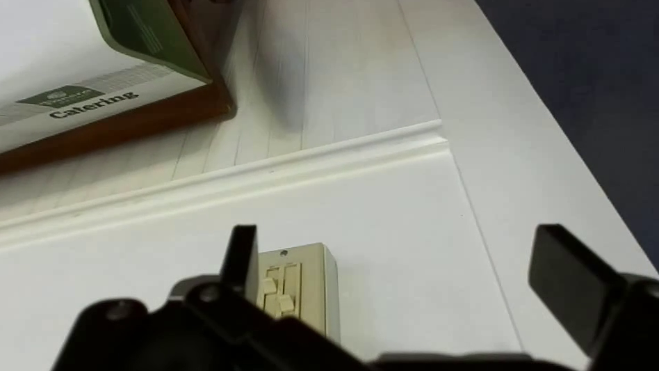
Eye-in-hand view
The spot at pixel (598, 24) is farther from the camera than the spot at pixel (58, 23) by 99.0 cm.
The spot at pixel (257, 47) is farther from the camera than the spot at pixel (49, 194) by 18.6 cm.
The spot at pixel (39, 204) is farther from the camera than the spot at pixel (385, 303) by 25.2 cm.
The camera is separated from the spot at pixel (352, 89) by 69.1 cm.
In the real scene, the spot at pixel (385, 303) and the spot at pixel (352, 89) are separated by 34.6 cm, point to point.
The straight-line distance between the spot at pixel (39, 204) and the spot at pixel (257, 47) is 43.2 cm.
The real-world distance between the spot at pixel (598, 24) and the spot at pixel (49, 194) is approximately 142.1 cm.
